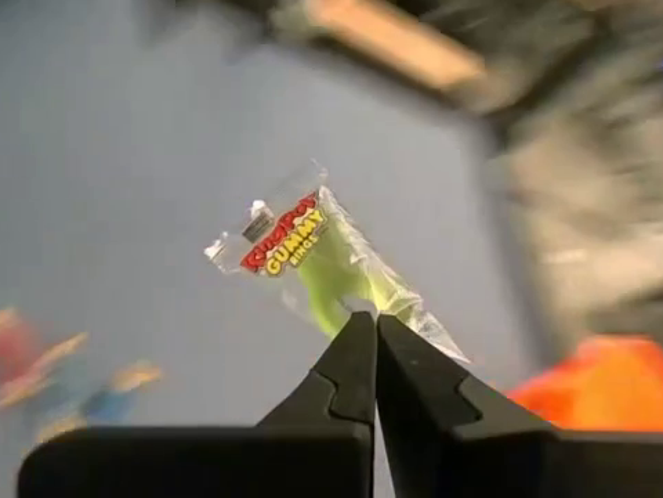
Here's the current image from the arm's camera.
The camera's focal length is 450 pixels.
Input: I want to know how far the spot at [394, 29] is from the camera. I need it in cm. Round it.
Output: 67 centimeters
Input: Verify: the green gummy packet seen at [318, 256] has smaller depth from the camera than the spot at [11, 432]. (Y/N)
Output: Y
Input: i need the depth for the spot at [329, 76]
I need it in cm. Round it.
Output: 53 centimeters
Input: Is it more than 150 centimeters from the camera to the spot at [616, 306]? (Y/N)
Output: Y
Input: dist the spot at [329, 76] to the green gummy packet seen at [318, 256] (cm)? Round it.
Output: 46 centimeters
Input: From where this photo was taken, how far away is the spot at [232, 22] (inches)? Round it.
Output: 19 inches
